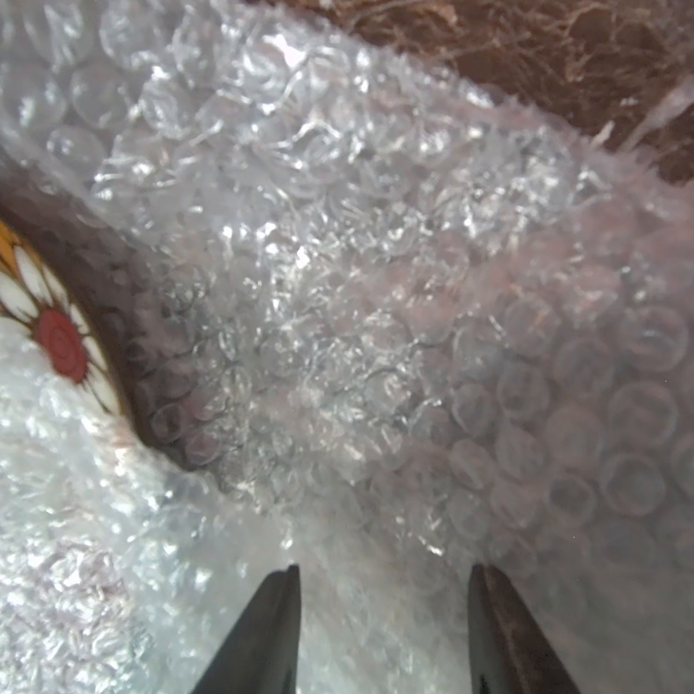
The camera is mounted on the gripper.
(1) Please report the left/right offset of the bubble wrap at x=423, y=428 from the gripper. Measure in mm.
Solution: Right by 10 millimeters.
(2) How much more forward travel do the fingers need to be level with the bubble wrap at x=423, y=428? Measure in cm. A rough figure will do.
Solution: 3 centimeters.
